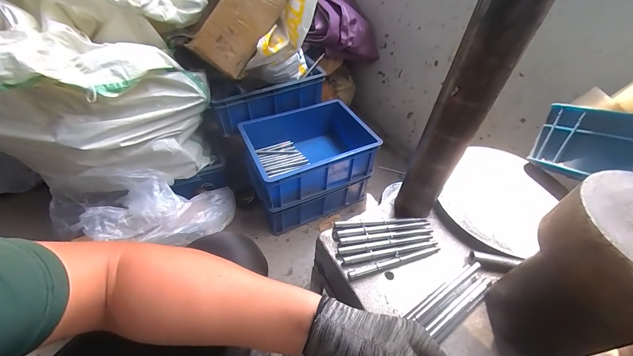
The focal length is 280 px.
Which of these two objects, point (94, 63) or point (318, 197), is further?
point (318, 197)

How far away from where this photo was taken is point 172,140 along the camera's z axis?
834mm

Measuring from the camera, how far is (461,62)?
1.044 feet

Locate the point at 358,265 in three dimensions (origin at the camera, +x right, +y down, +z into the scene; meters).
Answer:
(0.066, 0.137, 0.435)

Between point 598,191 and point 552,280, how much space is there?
0.333 ft

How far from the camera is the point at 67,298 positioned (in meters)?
0.257

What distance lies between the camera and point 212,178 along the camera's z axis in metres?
0.999

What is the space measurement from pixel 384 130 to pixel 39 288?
1297 mm

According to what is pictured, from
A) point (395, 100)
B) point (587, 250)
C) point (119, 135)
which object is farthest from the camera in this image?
point (395, 100)

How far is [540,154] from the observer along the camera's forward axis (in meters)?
0.552

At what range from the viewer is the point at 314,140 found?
110.1 centimetres

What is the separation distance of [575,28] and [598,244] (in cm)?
70.6

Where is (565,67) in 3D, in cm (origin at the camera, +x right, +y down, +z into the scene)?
(63.8, -28.4, 71.7)

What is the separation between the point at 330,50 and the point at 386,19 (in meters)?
0.274

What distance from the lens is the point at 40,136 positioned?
2.230ft

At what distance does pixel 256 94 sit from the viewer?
0.892m

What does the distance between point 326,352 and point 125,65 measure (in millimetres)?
761

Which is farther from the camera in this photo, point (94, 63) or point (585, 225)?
point (94, 63)

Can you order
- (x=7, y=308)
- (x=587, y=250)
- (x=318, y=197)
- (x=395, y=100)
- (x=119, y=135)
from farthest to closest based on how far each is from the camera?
(x=395, y=100), (x=318, y=197), (x=119, y=135), (x=587, y=250), (x=7, y=308)

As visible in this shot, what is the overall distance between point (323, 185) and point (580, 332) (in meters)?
0.673

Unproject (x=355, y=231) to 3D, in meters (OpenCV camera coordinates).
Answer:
(0.066, 0.091, 0.470)

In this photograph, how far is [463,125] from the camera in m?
0.365
